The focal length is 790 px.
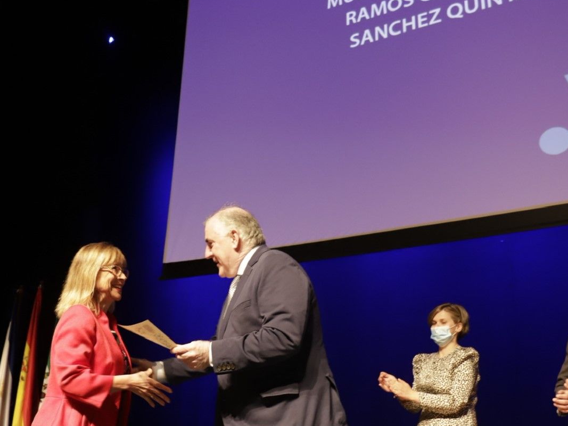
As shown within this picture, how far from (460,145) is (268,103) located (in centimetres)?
116

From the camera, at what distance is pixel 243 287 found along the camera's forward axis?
2.39 m

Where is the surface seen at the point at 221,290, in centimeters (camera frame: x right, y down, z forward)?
(-54, 66, 673)

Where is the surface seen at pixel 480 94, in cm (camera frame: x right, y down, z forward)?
(91, -55, 372)

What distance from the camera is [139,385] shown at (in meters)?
2.40

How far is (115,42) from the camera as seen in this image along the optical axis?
760cm

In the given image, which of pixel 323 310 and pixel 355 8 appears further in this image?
pixel 323 310

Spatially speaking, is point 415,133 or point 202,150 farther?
point 202,150

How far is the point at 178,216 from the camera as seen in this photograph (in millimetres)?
4546

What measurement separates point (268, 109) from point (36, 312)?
263 centimetres

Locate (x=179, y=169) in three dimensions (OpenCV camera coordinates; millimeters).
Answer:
(-619, -258, 4648)

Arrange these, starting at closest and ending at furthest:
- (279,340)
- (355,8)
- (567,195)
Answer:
(279,340) → (567,195) → (355,8)

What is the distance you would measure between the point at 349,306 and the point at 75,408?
3580 millimetres

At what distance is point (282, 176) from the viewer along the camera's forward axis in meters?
4.22

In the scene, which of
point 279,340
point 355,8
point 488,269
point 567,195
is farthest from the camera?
point 488,269

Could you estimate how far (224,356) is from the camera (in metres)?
2.20

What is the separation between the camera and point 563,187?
11.2ft

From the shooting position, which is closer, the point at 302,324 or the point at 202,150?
the point at 302,324

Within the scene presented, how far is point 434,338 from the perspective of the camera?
132 inches

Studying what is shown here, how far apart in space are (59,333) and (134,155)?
5.08 metres

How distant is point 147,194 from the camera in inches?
286

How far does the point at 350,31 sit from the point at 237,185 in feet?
3.33

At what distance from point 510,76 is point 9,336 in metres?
4.18
